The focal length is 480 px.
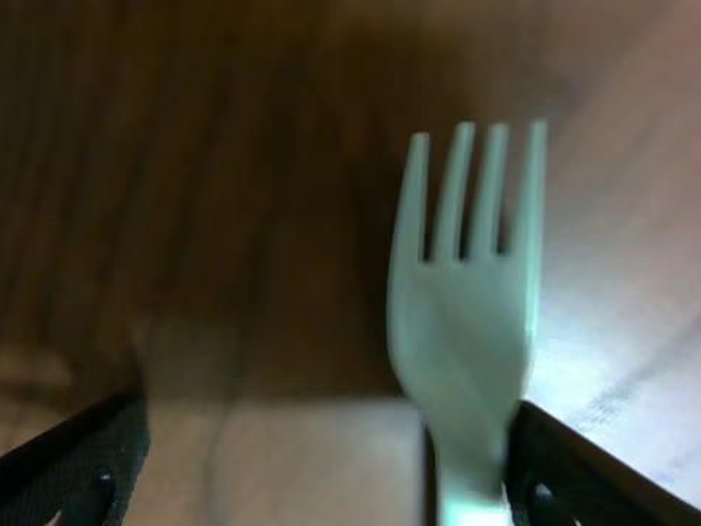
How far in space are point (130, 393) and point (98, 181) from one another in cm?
4.3

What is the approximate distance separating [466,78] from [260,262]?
45 millimetres

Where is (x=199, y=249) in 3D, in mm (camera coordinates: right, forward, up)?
(-27, 82, 2)

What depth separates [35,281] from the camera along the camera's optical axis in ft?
0.27

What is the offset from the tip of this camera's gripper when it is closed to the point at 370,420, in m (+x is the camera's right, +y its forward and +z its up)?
(0.010, 0.002, 0.003)

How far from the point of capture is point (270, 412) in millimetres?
95

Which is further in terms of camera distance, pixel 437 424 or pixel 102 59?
pixel 437 424

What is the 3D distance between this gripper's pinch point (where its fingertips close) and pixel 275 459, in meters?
0.01

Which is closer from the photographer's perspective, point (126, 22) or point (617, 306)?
point (126, 22)

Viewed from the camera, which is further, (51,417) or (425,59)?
(51,417)

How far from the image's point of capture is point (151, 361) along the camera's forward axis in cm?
9.0

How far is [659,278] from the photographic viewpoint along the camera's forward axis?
88 millimetres

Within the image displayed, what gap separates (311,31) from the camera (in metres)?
0.07

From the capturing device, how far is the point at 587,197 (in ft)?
0.27

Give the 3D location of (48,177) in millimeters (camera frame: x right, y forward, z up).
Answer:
(-51, 76, 14)

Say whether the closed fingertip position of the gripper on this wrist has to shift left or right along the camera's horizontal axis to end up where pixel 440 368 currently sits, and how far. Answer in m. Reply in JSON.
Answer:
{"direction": "right", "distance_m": 0.023}

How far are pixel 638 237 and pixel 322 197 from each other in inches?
2.18

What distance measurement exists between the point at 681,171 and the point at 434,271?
0.04 meters

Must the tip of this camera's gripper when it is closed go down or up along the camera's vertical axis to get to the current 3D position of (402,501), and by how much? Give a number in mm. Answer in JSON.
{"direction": "down", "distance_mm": 18}

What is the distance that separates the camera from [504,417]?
9.3cm

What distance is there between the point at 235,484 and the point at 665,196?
0.10 m

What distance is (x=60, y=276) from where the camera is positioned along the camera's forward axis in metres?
0.08

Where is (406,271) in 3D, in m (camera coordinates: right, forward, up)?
(0.010, 0.083, -0.001)

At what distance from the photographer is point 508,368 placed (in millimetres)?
89
